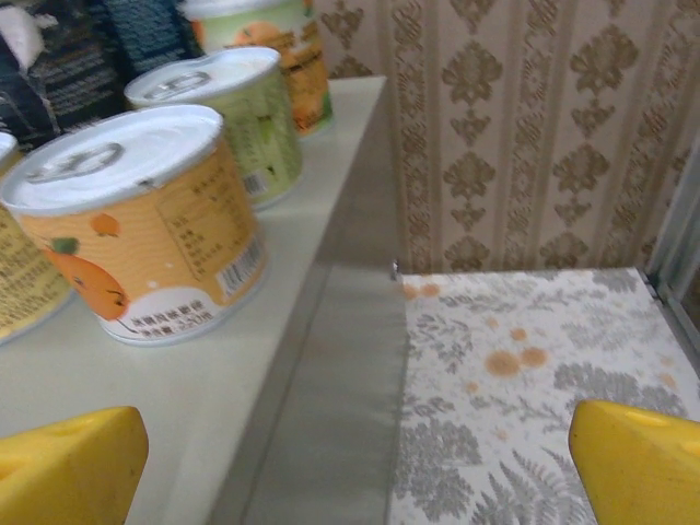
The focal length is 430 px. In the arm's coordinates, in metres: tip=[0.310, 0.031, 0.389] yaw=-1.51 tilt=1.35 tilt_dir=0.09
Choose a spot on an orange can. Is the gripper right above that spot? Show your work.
Orange can: at (142, 219)
Going straight down, the gripper lands: below the image
Error right in the image ≈ -0.062 m
Error up in the image ≈ 0.061 m
Image right, in the arm's axes = (cos(yaw), sin(yaw)) = (cos(-1.51), sin(-1.51)) = (0.061, -0.998)
Image up, in the arm's axes = (-sin(yaw), cos(yaw)) = (0.998, 0.061)
Move = error right * image right + error up * image up = -0.062 * (0.061, -0.998) + 0.061 * (0.998, 0.061) = (0.057, 0.066) m
Goal = tip + move = (0.310, 0.031) + (0.057, 0.066) = (0.367, 0.097) m
Length of the move = sqrt(0.057^2 + 0.066^2) = 0.087 m
Lined up (within 0.02 m)? 0.087 >= 0.02, so no
